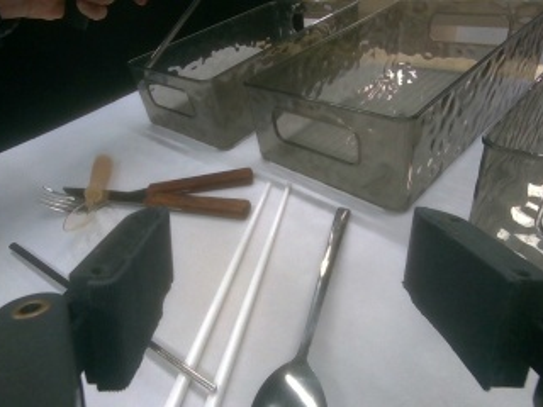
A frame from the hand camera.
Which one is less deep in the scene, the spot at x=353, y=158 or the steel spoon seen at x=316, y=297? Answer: steel spoon seen at x=316, y=297
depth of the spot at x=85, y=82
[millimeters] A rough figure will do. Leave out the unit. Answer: 1002
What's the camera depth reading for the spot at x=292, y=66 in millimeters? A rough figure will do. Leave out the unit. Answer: 346
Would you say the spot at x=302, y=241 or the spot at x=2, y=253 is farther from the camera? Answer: spot at x=2, y=253
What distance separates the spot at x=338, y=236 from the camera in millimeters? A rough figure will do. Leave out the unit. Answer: 256
